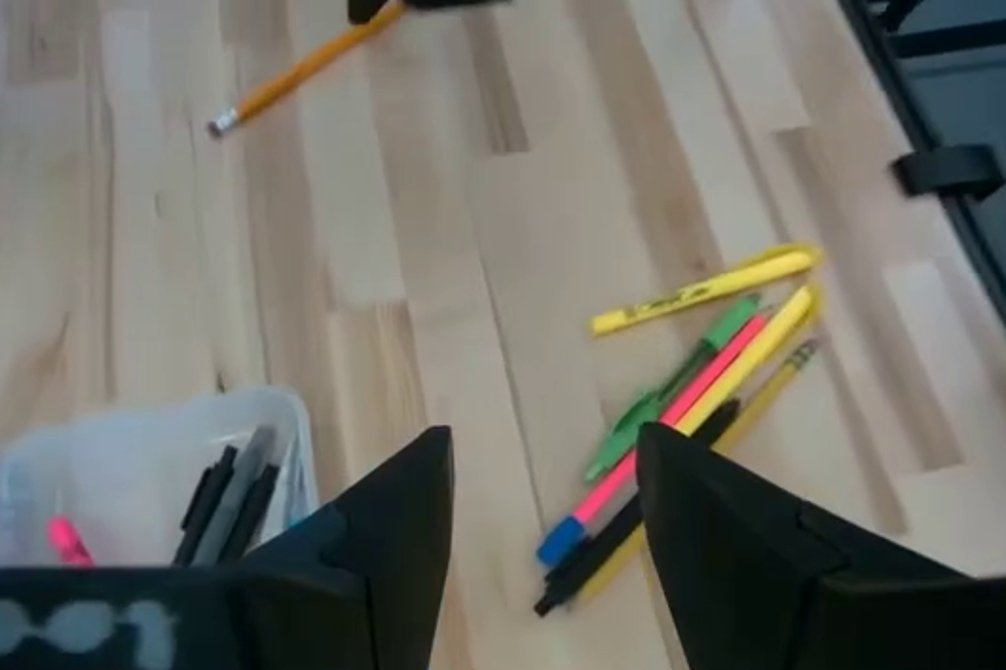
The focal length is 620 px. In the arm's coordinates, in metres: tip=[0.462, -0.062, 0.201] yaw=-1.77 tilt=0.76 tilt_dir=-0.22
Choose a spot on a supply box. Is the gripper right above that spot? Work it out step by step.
Supply box: pixel (150, 475)
Going straight down, the gripper lands at: (511, 555)
Offset right in the image ≈ -0.174 m
Offset up in the image ≈ 0.036 m
Image right, in the arm's axes = (cos(yaw), sin(yaw)) = (cos(-1.77), sin(-1.77)) = (-0.198, -0.980)
Image up, in the arm's axes = (-sin(yaw), cos(yaw)) = (0.980, -0.198)
Move = offset right * image right + offset up * image up = -0.174 * (-0.198, -0.980) + 0.036 * (0.980, -0.198) = (0.070, 0.163) m
New position = tip + move = (0.462, -0.062) + (0.070, 0.163) = (0.532, 0.101) m
Distance to move = sqrt(0.070^2 + 0.163^2) = 0.177 m
Lined up (within 0.02 m)? 0.177 >= 0.02, so no
